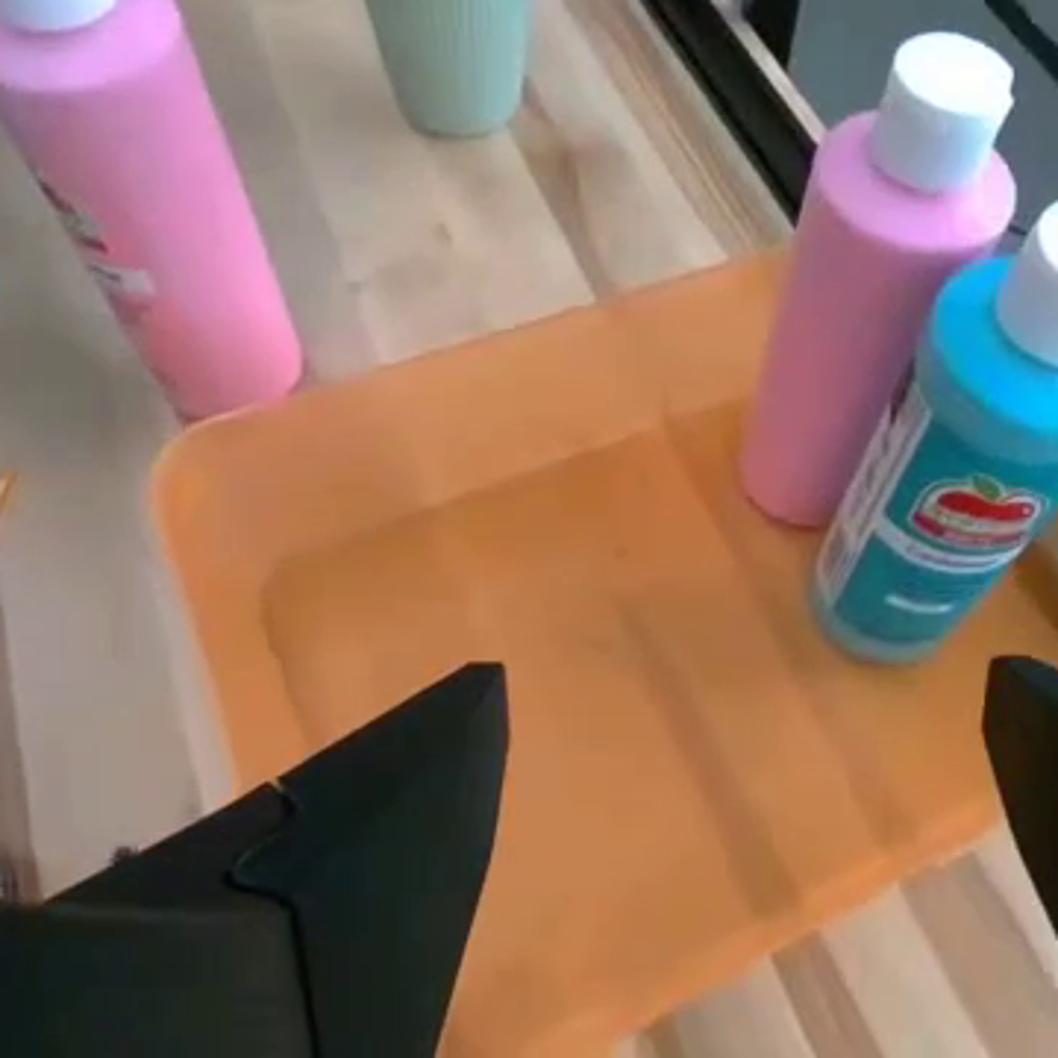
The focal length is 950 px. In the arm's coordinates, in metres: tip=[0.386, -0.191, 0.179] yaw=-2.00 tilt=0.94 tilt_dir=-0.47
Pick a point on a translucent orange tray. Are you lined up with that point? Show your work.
Translucent orange tray: at (474, 504)
Spot straight below the gripper: (669, 956)
Error right in the picture ≈ -0.069 m
Error up in the picture ≈ 0.141 m
Picture right, in the arm's axes = (cos(yaw), sin(yaw)) = (cos(-2.00), sin(-2.00)) = (-0.416, -0.909)
Picture up, in the arm's axes = (-sin(yaw), cos(yaw)) = (0.909, -0.416)
Move = error right * picture right + error up * picture up = -0.069 * (-0.416, -0.909) + 0.141 * (0.909, -0.416) = (0.157, 0.004) m
Goal = tip + move = (0.386, -0.191) + (0.157, 0.004) = (0.543, -0.187) m
Distance to move = sqrt(0.157^2 + 0.004^2) = 0.157 m
Lined up (within 0.02 m)? 0.157 >= 0.02, so no
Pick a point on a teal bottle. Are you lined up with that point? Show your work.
Teal bottle: at (1024, 395)
Spot straight below the gripper: (669, 956)
Error right in the picture ≈ 0.064 m
Error up in the picture ≈ 0.085 m
Picture right, in the arm's axes = (cos(yaw), sin(yaw)) = (cos(-2.00), sin(-2.00)) = (-0.416, -0.909)
Picture up, in the arm's axes = (-sin(yaw), cos(yaw)) = (0.909, -0.416)
Move = error right * picture right + error up * picture up = 0.064 * (-0.416, -0.909) + 0.085 * (0.909, -0.416) = (0.051, -0.094) m
Goal = tip + move = (0.386, -0.191) + (0.051, -0.094) = (0.437, -0.285) m
Distance to move = sqrt(0.051^2 + (-0.094)^2) = 0.107 m
Lined up (within 0.02 m)? 0.107 >= 0.02, so no
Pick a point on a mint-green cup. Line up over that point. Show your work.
Mint-green cup: at (456, 42)
Spot straight below the gripper: (669, 956)
Error right in the picture ≈ -0.090 m
Error up in the picture ≈ 0.319 m
Picture right, in the arm's axes = (cos(yaw), sin(yaw)) = (cos(-2.00), sin(-2.00)) = (-0.416, -0.909)
Picture up, in the arm's axes = (-sin(yaw), cos(yaw)) = (0.909, -0.416)
Move = error right * picture right + error up * picture up = -0.090 * (-0.416, -0.909) + 0.319 * (0.909, -0.416) = (0.327, -0.051) m
Goal = tip + move = (0.386, -0.191) + (0.327, -0.051) = (0.713, -0.242) m
Distance to move = sqrt(0.327^2 + (-0.051)^2) = 0.331 m
Already lined up (within 0.02 m)? 0.331 >= 0.02, so no
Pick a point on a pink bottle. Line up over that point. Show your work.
Pink bottle: at (83, 63)
Spot straight below the gripper: (669, 956)
Error right in the picture ≈ -0.147 m
Error up in the picture ≈ 0.166 m
Picture right, in the arm's axes = (cos(yaw), sin(yaw)) = (cos(-2.00), sin(-2.00)) = (-0.416, -0.909)
Picture up, in the arm's axes = (-sin(yaw), cos(yaw)) = (0.909, -0.416)
Move = error right * picture right + error up * picture up = -0.147 * (-0.416, -0.909) + 0.166 * (0.909, -0.416) = (0.212, 0.065) m
Goal = tip + move = (0.386, -0.191) + (0.212, 0.065) = (0.598, -0.126) m
Distance to move = sqrt(0.212^2 + 0.065^2) = 0.222 m
Already lined up (within 0.02 m)? 0.222 >= 0.02, so no
